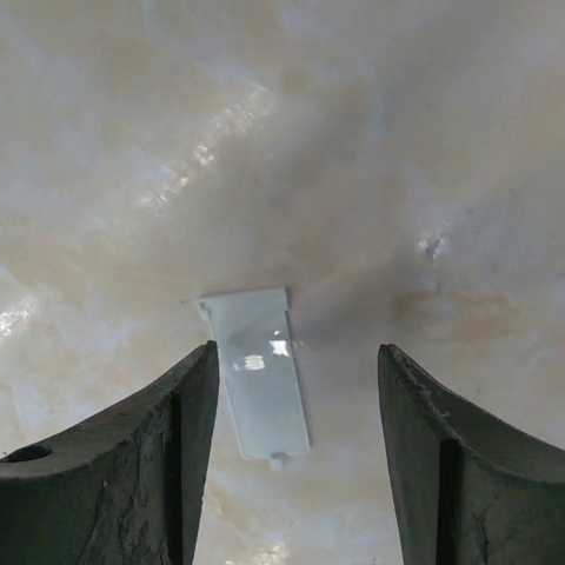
**Approach-axis distance from fingertips to the detached white cover plate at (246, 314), please. (in metres)**
0.013

**Is the detached white cover plate to the gripper's left or to its right?**
left

